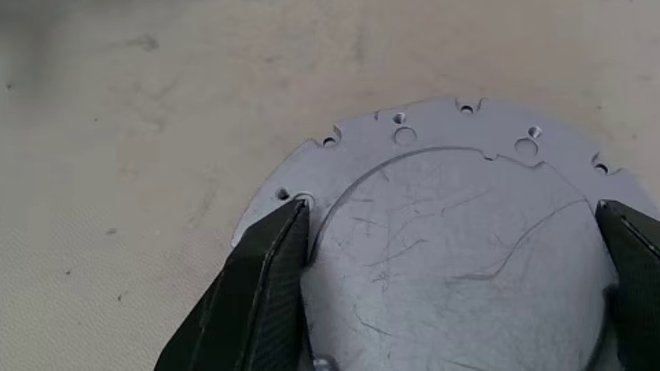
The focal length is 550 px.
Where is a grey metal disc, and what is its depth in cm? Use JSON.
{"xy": [454, 283], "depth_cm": 9.4}
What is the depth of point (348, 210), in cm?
10.3
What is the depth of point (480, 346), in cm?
8.8
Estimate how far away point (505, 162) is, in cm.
10.8
